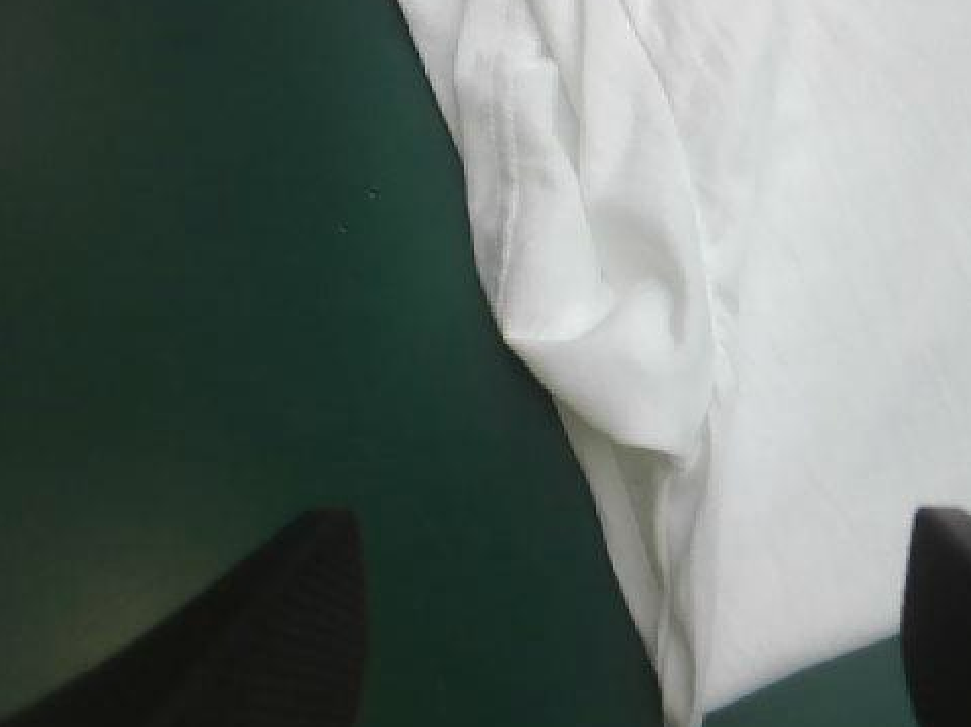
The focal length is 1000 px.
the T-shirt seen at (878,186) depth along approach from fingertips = 204 mm
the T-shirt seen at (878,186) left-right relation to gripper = right
